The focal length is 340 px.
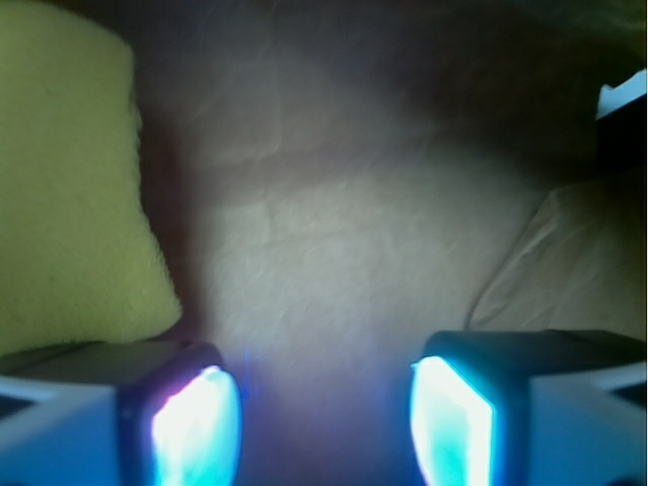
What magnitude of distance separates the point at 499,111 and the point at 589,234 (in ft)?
0.128

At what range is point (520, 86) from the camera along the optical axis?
8.4 centimetres

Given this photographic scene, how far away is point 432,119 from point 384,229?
3.1 centimetres

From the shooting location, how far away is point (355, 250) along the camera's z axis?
84 mm

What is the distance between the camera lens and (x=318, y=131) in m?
0.085

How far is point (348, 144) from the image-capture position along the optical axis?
0.085m

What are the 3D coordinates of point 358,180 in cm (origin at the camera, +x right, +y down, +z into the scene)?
(1.3, -1.7, 8.5)

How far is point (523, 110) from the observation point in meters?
0.084

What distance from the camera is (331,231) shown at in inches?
3.32

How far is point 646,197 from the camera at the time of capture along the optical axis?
0.079 metres

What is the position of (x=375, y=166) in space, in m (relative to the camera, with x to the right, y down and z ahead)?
(0.017, -0.021, 0.085)

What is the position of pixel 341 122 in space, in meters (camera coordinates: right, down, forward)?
(0.009, -0.032, 0.085)

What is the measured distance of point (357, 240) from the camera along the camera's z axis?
8.4 centimetres

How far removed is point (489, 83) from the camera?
84mm
